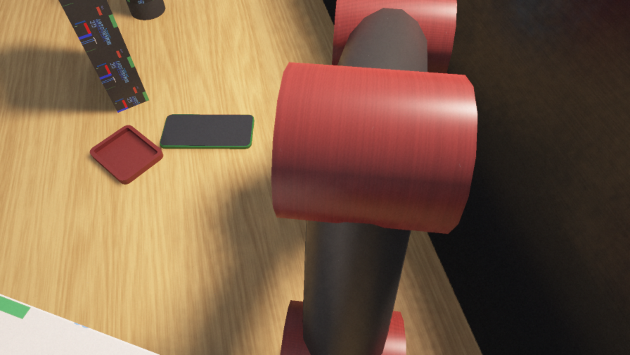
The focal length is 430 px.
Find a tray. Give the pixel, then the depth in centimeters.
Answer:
(126,154), 72.8 centimeters

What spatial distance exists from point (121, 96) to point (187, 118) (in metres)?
0.122

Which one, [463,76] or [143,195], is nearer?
[463,76]

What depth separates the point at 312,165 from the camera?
25.2cm

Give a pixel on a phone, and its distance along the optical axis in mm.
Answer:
(207, 132), 750 mm

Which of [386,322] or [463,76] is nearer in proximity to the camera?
[463,76]

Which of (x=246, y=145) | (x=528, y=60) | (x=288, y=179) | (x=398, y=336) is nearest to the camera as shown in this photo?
(x=288, y=179)

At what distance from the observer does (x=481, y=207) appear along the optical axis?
25.55 inches

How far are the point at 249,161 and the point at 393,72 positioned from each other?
1.562ft

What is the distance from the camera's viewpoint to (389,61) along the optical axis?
0.318 m

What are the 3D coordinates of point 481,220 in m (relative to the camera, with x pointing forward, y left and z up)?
(0.659, -0.254, -0.065)

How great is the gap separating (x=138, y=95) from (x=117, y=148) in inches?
4.45

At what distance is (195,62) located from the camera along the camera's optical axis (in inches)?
34.18

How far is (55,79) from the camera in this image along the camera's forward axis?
0.837 metres

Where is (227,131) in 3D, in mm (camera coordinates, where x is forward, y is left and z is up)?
(751, 153, 80)

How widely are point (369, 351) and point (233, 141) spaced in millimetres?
460

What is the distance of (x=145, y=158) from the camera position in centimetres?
72.3

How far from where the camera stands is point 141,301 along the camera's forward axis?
1.920ft

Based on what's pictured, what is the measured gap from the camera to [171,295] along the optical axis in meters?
0.590
